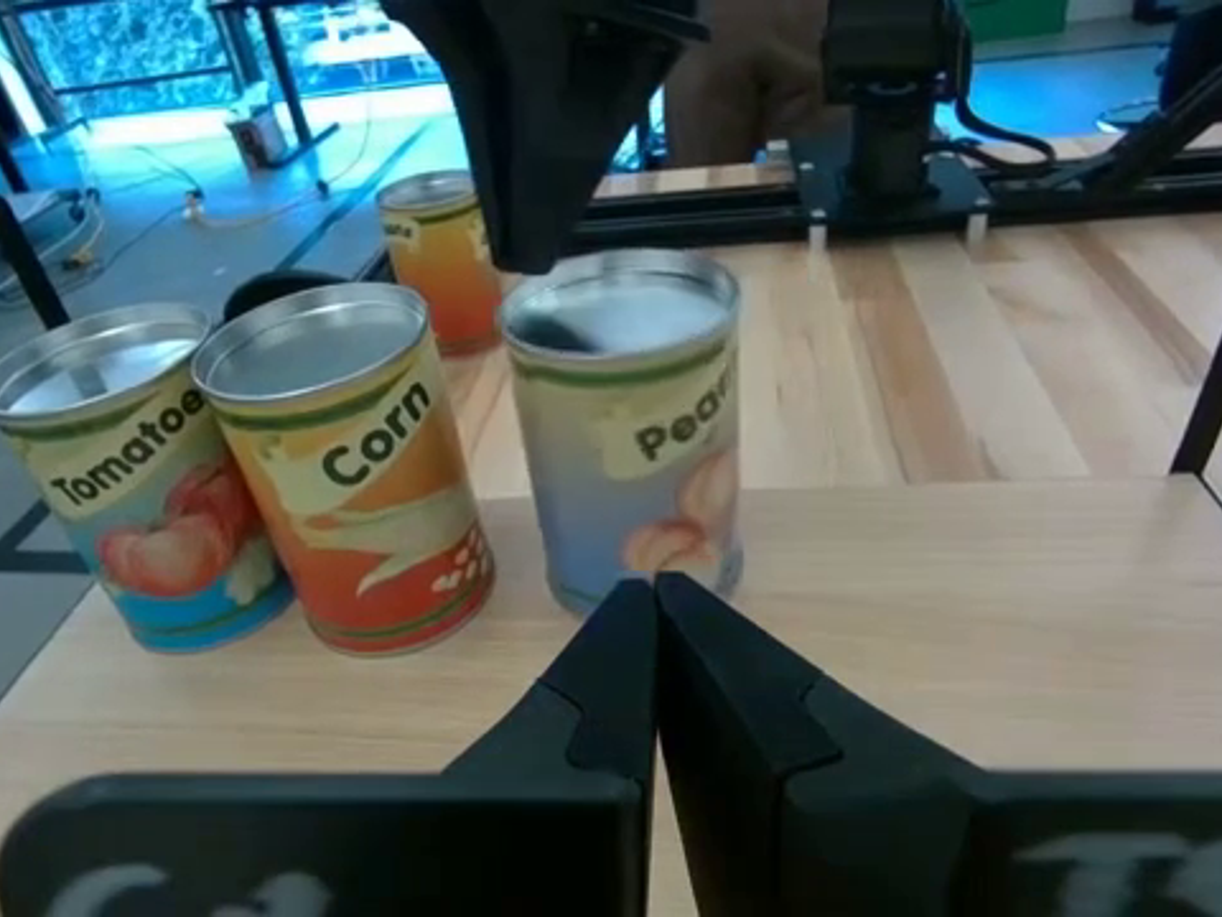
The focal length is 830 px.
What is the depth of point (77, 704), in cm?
26.6
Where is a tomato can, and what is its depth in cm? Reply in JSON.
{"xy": [131, 497], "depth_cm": 23.9}
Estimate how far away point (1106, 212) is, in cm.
56.0
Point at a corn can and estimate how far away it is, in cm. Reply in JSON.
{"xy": [347, 472], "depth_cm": 22.4}
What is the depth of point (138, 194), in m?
3.92
